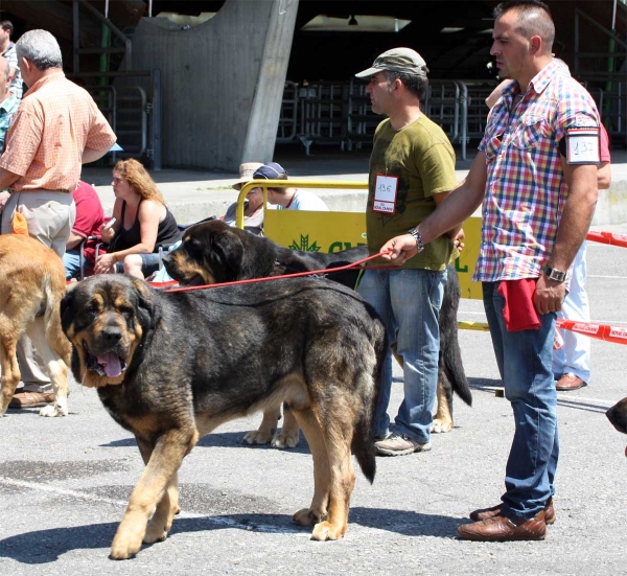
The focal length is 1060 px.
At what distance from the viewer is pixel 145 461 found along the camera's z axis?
15.1 feet

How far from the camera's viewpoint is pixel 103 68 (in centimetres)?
2003

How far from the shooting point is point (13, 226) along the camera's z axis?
702cm

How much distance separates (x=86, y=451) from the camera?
618 centimetres

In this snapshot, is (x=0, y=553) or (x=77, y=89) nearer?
(x=0, y=553)

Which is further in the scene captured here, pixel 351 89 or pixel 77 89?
pixel 351 89

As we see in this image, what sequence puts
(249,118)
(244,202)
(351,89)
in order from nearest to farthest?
(244,202), (249,118), (351,89)

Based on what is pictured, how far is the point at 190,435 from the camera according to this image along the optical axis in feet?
14.7

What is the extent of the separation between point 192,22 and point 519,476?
2463 centimetres

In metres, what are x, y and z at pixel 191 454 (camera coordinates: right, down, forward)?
(-0.70, 0.96, 6.10)

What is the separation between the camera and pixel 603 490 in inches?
211

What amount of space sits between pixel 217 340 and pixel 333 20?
27.1 m

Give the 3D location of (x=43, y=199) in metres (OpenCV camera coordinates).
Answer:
(-1.81, -0.60, 7.12)

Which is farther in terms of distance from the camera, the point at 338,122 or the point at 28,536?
the point at 338,122

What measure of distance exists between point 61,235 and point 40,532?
3.09 metres

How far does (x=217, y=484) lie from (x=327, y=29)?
26.3 metres

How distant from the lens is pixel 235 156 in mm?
18250

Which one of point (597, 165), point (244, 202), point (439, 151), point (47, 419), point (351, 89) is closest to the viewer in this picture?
point (597, 165)

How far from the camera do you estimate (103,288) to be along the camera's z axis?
4418 mm

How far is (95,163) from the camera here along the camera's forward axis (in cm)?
1889

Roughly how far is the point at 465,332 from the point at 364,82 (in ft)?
48.4

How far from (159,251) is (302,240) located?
1.32m

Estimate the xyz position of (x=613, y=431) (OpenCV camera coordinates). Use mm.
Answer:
(1841, 877, 6500)
